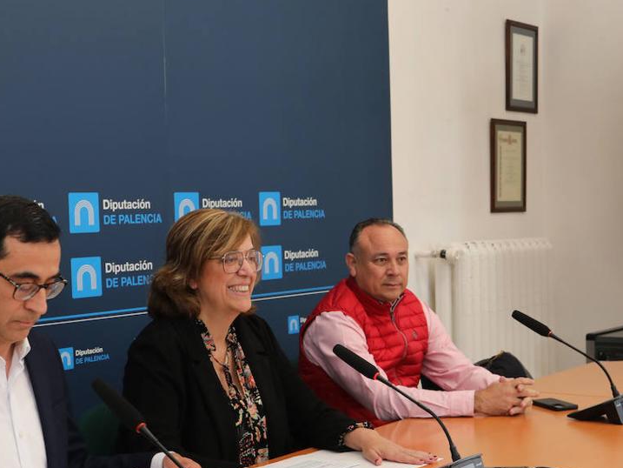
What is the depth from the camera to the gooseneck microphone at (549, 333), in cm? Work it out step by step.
Edge pixels: (513, 310), (620, 394)
Physical span across the view ≈ 39.3 cm
Span in pixels = √((620 - 513)² + (394 - 310)²) = 136 px
Focal length ≈ 1020 px
Depth = focal length × physical span / span in pixels = 1020 × 39.3 / 136 = 294.8 cm
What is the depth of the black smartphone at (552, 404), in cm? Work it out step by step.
Edge pixels: (533, 399), (577, 409)
Physical span across the view ≈ 13.7 cm
Span in pixels = √((577 - 533)² + (409 - 399)²) = 45 px
Depth = focal length × physical span / span in pixels = 1020 × 13.7 / 45 = 310.5 cm
